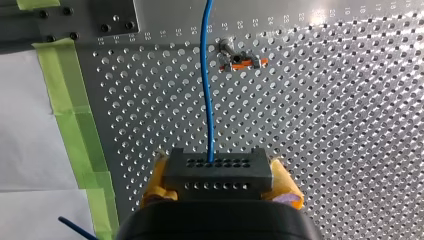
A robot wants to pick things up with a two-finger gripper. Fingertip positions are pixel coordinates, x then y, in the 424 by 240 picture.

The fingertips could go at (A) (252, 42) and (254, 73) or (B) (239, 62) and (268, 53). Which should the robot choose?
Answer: A

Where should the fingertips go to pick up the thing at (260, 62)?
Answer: [[238, 43], [241, 76]]

